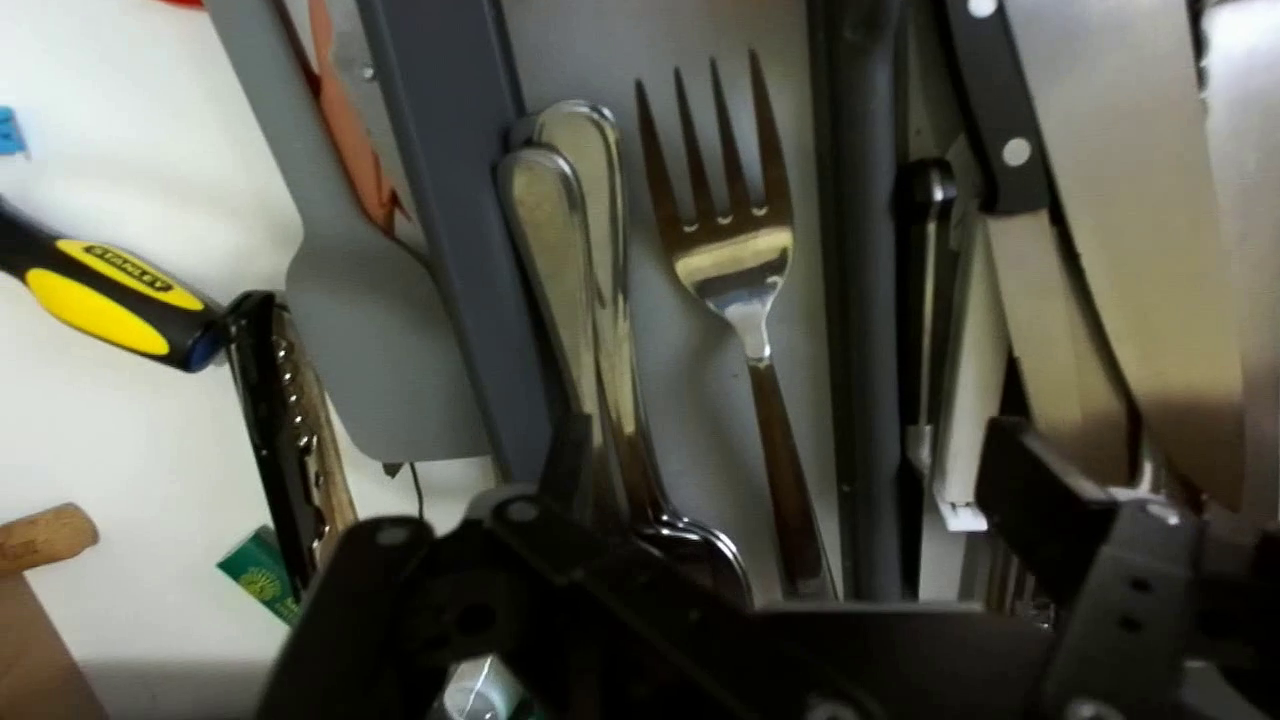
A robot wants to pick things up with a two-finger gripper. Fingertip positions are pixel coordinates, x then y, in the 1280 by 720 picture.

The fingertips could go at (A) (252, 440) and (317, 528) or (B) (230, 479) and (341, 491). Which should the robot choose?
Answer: B

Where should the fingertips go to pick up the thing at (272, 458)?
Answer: [[236, 451], [319, 456]]

